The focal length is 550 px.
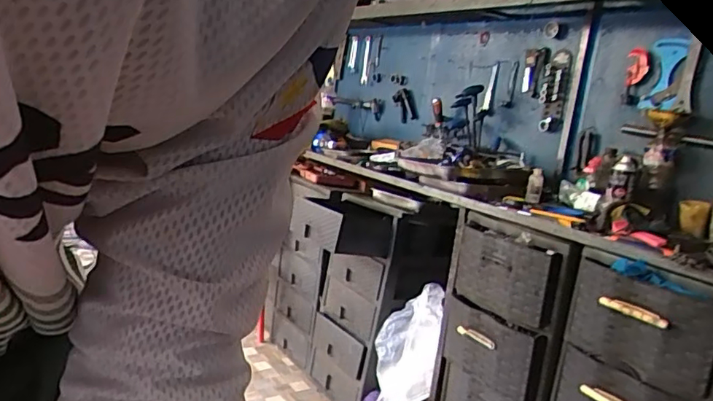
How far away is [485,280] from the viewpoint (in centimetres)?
145.2

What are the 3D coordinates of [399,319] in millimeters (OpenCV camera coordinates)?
(139, 387, 1797)

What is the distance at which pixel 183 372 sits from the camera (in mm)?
256

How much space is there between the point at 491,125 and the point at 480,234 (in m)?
0.581

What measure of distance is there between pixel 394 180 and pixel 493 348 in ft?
2.233

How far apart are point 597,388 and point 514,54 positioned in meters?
1.137

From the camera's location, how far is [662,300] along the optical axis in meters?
1.138

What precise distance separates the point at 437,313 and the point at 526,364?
1.308 ft

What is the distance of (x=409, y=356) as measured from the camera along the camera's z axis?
5.757 ft

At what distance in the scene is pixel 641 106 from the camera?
1508 millimetres

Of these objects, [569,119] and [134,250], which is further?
[569,119]

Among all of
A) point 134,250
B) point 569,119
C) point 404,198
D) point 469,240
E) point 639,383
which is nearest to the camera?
point 134,250

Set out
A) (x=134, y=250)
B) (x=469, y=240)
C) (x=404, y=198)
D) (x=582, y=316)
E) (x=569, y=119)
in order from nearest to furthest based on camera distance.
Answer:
(x=134, y=250) < (x=582, y=316) < (x=469, y=240) < (x=569, y=119) < (x=404, y=198)

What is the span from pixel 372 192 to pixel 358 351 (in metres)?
0.562

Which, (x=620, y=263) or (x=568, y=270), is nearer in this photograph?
(x=620, y=263)

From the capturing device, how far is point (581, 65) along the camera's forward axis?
1.655m

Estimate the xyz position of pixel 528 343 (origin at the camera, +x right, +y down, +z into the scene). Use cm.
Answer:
(41.9, 34.8, 134.9)

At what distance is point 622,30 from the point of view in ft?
5.141

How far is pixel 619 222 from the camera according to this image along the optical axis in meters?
1.244

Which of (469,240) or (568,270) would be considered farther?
(469,240)

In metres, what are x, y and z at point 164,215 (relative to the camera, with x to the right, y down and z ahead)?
(-0.081, 0.006, 0.233)

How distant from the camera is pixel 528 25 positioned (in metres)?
1.841

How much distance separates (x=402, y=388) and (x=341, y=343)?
0.342m
